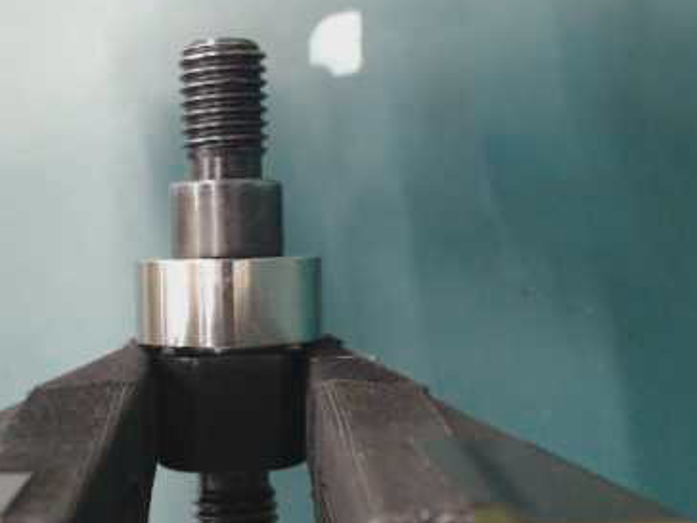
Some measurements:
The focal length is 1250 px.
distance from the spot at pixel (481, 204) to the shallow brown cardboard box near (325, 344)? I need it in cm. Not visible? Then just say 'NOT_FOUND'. NOT_FOUND
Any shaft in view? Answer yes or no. yes
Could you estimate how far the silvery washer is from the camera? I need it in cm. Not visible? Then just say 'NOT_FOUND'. 15.3 cm
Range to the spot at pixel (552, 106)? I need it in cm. 26.9 cm
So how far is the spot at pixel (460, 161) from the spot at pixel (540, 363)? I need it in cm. 4.8 cm
